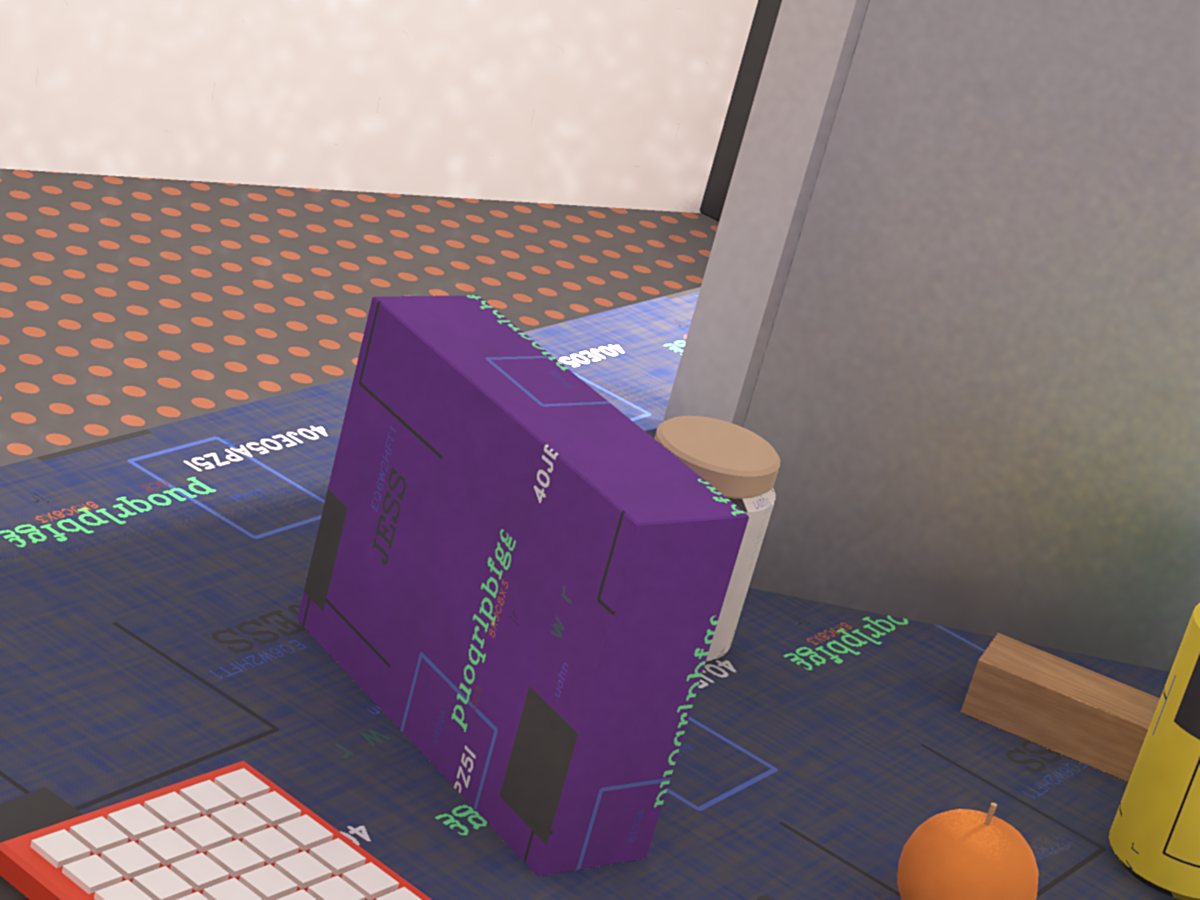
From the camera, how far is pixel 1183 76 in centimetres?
135.7

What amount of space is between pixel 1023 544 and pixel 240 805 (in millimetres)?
509

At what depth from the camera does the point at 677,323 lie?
1.791 meters

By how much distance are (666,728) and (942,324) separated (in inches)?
13.29

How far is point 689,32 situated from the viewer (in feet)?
13.564

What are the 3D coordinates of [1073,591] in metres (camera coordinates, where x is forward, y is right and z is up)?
(1.473, 0.251, -0.075)

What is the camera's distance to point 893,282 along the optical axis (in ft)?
4.572

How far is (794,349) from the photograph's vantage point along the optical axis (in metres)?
1.406

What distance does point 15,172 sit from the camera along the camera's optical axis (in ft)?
12.244

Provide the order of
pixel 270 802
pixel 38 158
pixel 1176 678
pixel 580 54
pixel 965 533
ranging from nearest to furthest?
pixel 270 802
pixel 1176 678
pixel 965 533
pixel 38 158
pixel 580 54

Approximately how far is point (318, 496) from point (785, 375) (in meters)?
0.248

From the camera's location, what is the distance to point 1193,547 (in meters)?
1.466

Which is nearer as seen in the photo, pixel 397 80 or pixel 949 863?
pixel 949 863

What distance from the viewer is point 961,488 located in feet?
4.737

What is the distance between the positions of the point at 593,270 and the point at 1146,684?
99.18 inches

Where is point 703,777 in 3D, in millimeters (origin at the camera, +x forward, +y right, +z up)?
(1268, 47, -150)
